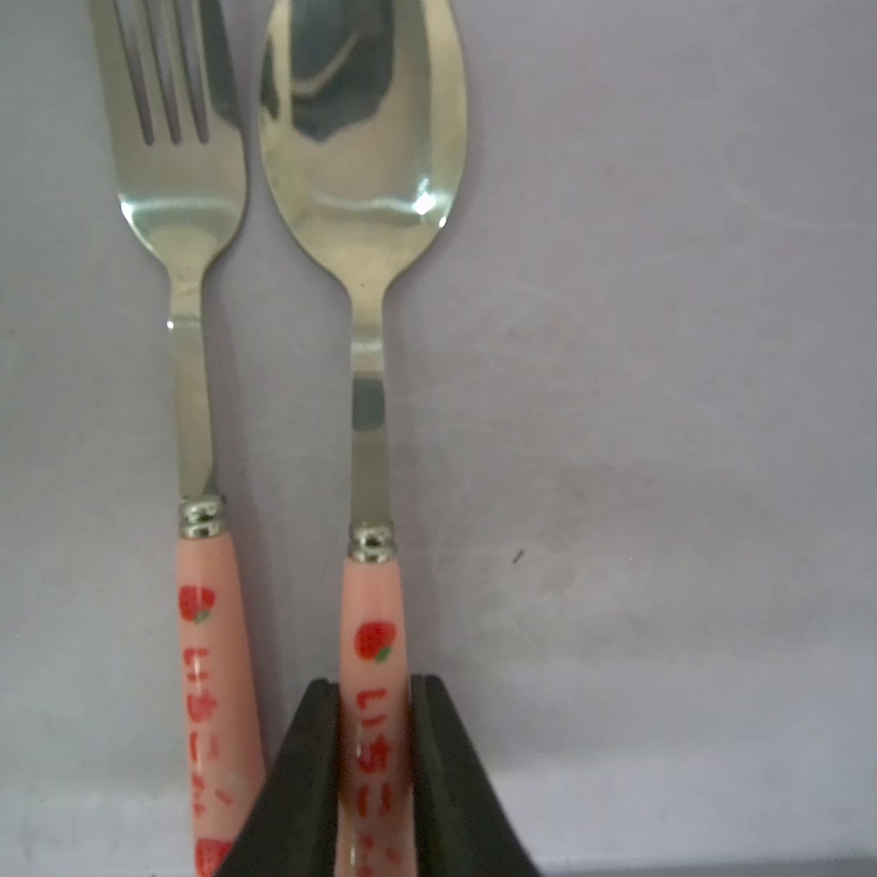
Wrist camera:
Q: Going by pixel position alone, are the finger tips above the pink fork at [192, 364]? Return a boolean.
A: False.
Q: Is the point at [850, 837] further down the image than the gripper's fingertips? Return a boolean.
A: True.
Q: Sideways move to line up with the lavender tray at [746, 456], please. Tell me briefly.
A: About 75 millimeters right.
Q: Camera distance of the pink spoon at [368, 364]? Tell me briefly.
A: Somewhere near 93 millimeters.
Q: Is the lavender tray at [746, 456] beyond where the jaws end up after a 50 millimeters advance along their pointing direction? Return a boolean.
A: False
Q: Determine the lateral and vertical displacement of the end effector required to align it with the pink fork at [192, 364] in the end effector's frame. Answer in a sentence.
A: You'd move 35 millimeters left and 56 millimeters up.
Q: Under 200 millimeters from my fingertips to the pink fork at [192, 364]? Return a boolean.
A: True
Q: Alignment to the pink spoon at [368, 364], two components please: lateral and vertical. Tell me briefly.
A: 2 millimeters left and 56 millimeters up.
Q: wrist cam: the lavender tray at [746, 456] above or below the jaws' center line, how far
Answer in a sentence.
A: Shift 38 millimeters up to line up.
